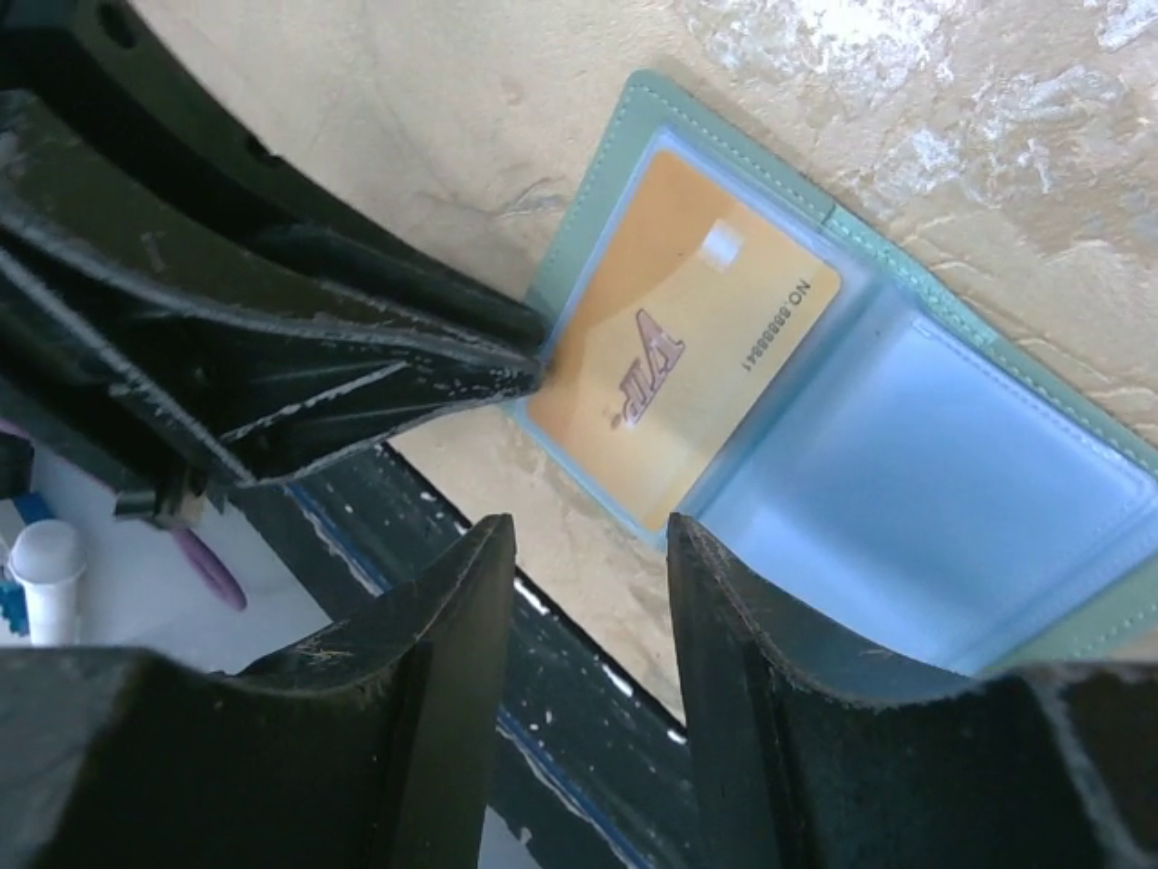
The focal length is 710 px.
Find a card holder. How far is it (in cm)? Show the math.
Pixel: (907, 475)
Opposite edges: (557, 238), (1115, 640)
Apparent size = sqrt((1115 - 557)**2 + (640 - 238)**2) = 688 px
Physical size ~ 16.1 cm
Distance from the camera = focal length * physical size / apparent size = 710 * 16.1 / 688 = 16.6 cm
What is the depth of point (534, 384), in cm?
19.0
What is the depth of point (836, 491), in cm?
16.5
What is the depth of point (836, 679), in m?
0.07
